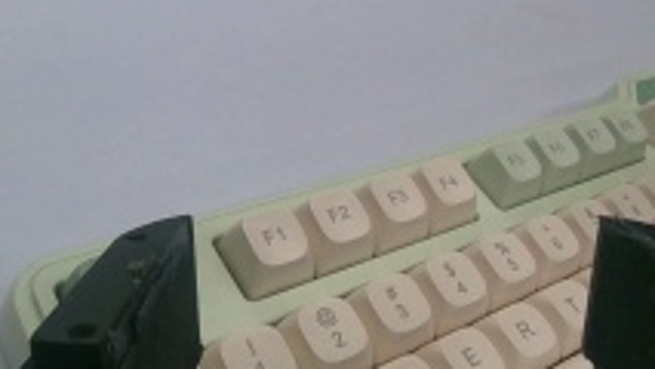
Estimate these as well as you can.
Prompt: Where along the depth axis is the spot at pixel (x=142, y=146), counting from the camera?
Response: 23 centimeters

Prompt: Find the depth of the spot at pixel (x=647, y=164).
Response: 23 centimeters

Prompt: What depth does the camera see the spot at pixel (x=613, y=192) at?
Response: 20 centimeters

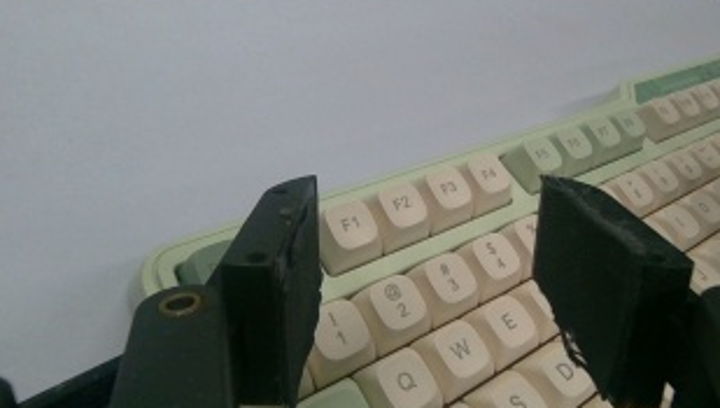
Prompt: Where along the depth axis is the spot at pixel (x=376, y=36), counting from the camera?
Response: 30 centimeters

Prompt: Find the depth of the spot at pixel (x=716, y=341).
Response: 6 centimeters

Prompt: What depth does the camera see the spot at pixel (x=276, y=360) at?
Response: 8 centimeters

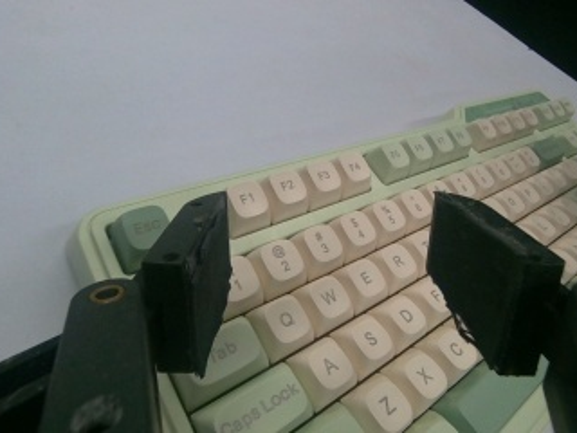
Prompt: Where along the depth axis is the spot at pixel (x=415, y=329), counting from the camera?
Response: 14 centimeters

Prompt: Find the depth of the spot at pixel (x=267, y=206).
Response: 15 centimeters

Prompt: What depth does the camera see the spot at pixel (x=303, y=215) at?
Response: 16 centimeters

